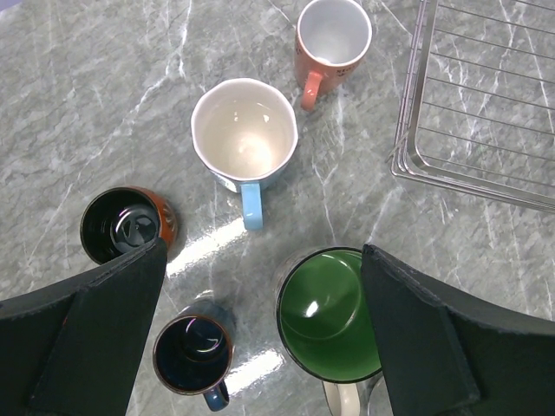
Given the small pinkish-orange mug and the dark blue cup at column 193, row 346, the object more distant from the gripper's fingertips is the small pinkish-orange mug.
Sliding the light blue cup at column 244, row 123 over to the small pinkish-orange mug would move it in the image in this vertical direction: up.
Measured against the small pinkish-orange mug, the light blue cup at column 244, row 123 falls to the left in the image.
